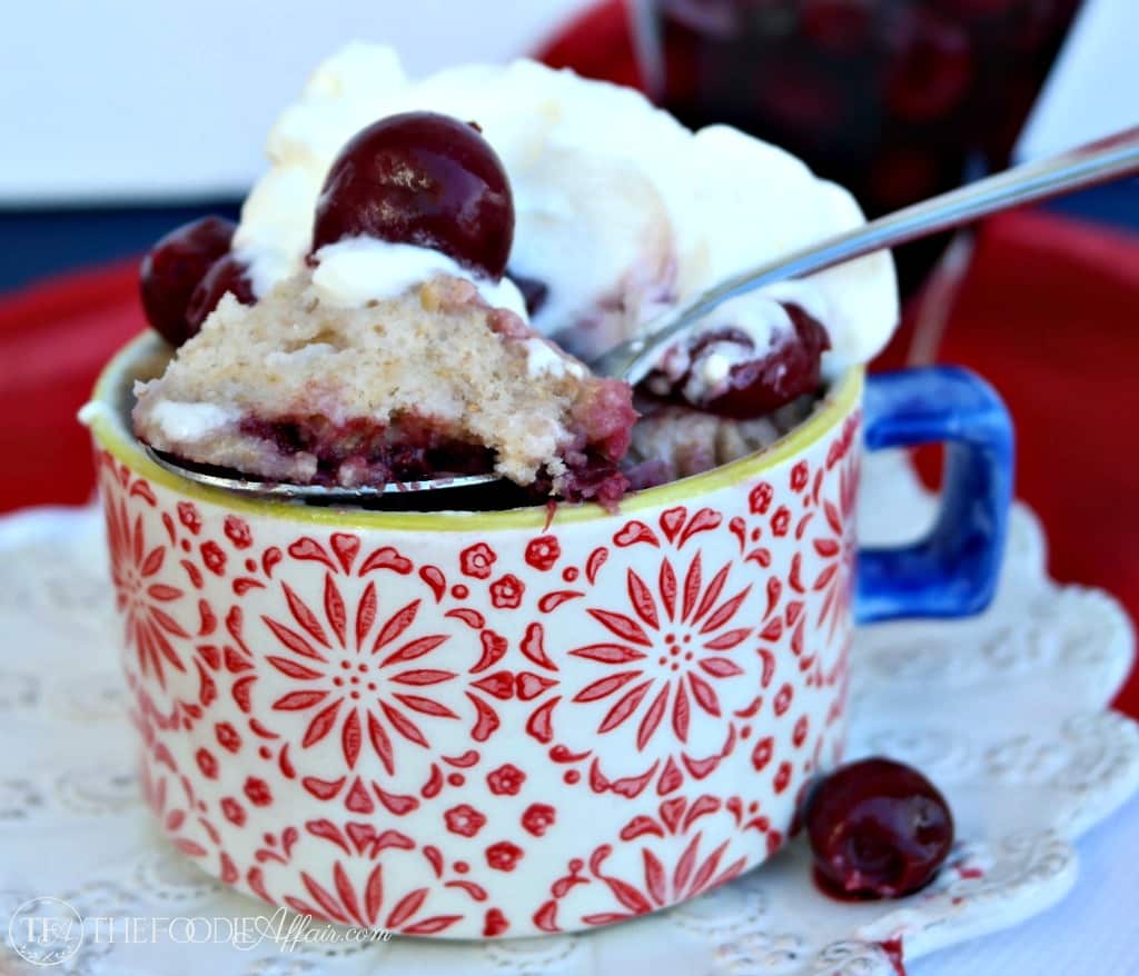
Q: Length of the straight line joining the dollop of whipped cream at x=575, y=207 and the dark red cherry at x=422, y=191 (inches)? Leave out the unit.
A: 1.2
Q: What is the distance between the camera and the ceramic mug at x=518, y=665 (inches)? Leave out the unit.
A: 10.0
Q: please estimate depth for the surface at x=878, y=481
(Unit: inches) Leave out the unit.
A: 15.6
